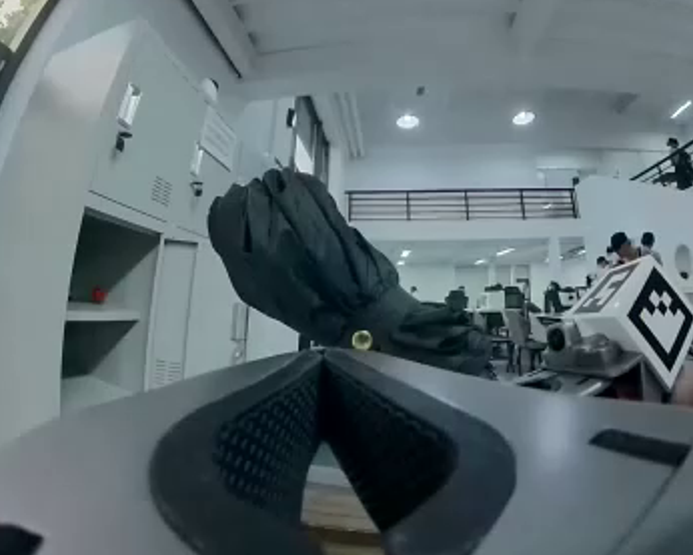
Now find how far the spot at (x=281, y=47) is from the locker bank near (x=139, y=283). (in feet)
6.4 feet
Does the spot at (x=201, y=59) appear deeper in the image than the locker bank near (x=139, y=283)? Reply YES or NO.
YES
Which one is closer to the lens, the spot at (x=325, y=79) or the spot at (x=217, y=141), in this image?
The spot at (x=217, y=141)
what is distance of the spot at (x=337, y=77) to the camera
(in feet)
5.9 feet
Please estimate how far the spot at (x=201, y=59) lies from the spot at (x=337, y=77). (in feet)
3.1 feet
From where the camera stands, is the spot at (x=281, y=47) or the spot at (x=93, y=271) closer?
The spot at (x=93, y=271)
Where along the depth axis is the spot at (x=233, y=163), counting from the camera? (in feet)
3.4 feet
